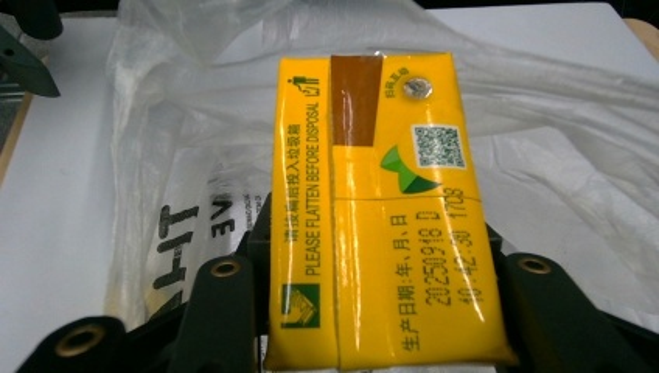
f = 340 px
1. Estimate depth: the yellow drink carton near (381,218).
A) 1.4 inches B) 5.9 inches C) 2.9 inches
C) 2.9 inches
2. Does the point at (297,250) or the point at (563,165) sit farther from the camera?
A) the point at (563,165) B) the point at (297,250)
A) the point at (563,165)
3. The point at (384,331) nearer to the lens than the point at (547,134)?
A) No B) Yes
B) Yes
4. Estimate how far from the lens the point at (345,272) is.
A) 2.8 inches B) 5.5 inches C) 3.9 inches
A) 2.8 inches
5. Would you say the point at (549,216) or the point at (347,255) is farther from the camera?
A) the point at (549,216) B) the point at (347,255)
A) the point at (549,216)
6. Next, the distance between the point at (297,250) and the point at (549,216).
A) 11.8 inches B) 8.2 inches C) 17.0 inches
B) 8.2 inches
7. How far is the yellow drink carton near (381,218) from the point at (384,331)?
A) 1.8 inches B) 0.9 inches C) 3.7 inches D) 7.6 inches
B) 0.9 inches
